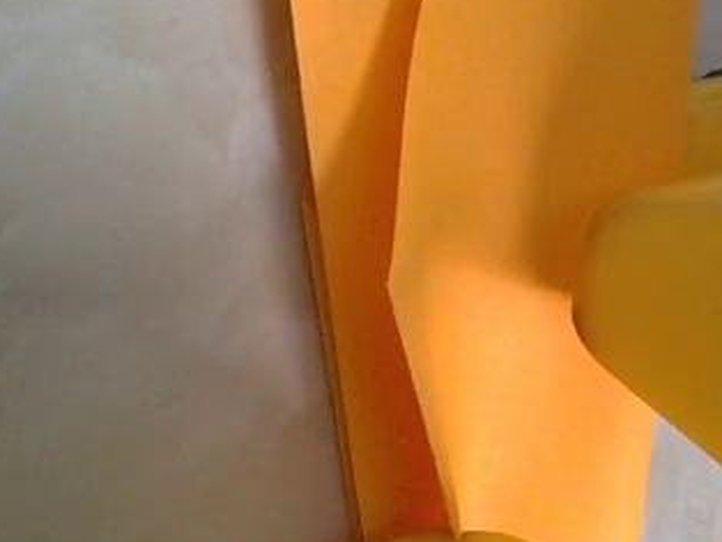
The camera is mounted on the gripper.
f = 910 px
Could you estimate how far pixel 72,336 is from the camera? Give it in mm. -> 64 millimetres
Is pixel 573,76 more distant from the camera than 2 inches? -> yep
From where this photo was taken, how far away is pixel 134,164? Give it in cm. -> 6.5 centimetres
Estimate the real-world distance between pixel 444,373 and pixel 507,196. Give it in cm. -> 1.9 centimetres
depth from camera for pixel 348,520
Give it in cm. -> 9.2 centimetres
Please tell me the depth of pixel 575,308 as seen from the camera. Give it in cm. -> 8.9 centimetres
